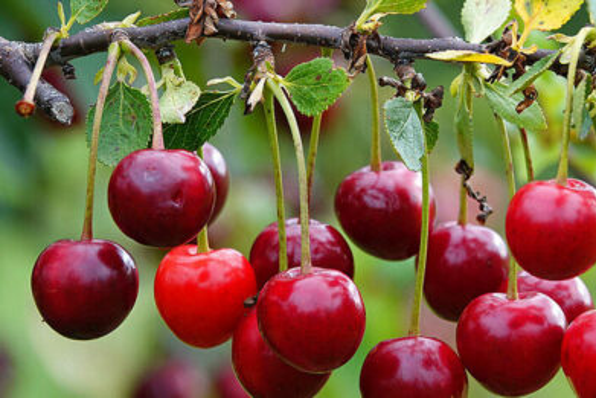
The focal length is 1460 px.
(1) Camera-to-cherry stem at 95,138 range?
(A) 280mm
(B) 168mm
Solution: (A) 280mm
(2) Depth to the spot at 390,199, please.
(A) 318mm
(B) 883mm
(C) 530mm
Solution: (A) 318mm
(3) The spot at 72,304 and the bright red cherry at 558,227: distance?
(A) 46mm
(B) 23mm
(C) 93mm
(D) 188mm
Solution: (C) 93mm
